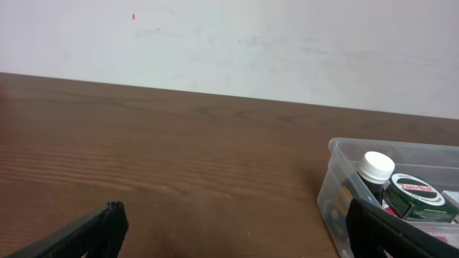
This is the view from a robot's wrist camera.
Closer to the jaws, the container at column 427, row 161 or is it the dark Zam-Buk ointment box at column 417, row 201? Reply in plain English. Nearer: the dark Zam-Buk ointment box
